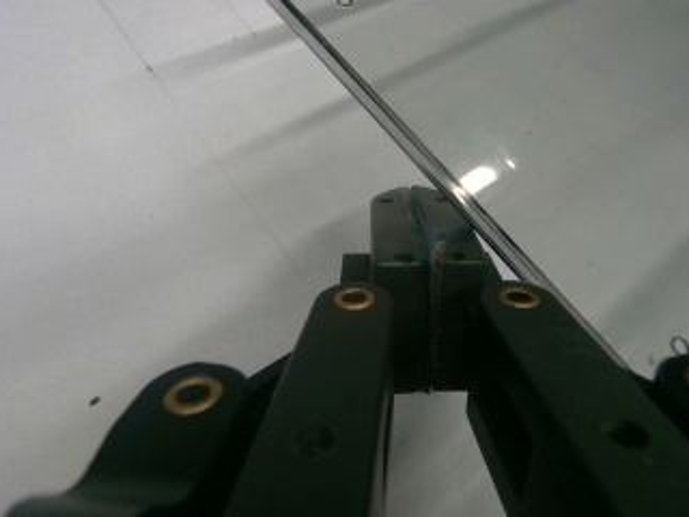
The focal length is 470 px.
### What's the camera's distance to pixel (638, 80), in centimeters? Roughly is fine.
15

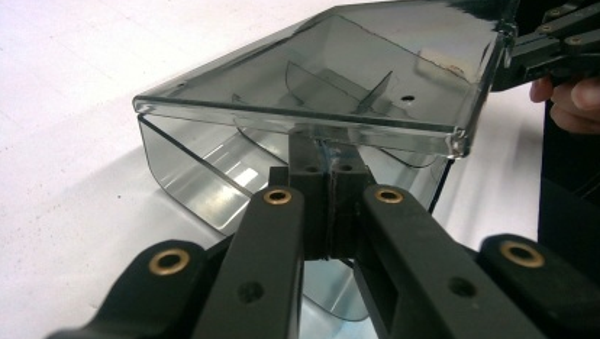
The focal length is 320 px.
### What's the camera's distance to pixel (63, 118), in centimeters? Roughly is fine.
18

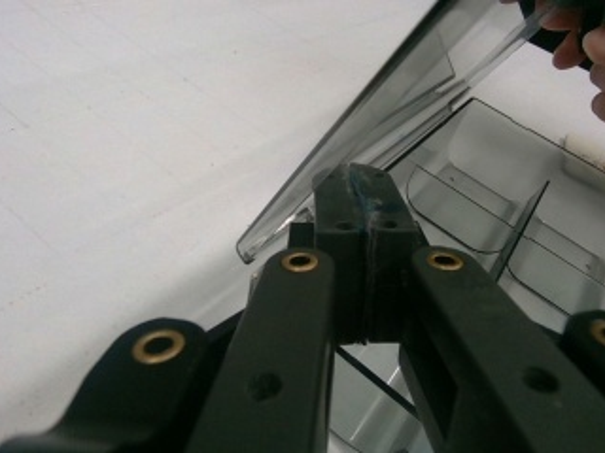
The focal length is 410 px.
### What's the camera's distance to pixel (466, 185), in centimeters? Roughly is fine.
25

